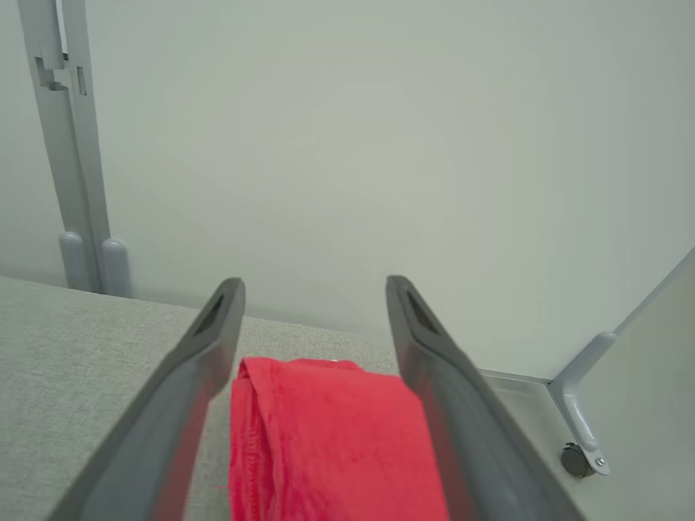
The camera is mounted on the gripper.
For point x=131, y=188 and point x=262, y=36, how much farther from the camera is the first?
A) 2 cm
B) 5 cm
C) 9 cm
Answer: C) 9 cm
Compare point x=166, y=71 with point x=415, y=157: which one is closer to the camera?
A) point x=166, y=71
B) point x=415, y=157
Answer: A) point x=166, y=71
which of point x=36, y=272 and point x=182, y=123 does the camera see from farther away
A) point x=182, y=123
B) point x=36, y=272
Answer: B) point x=36, y=272
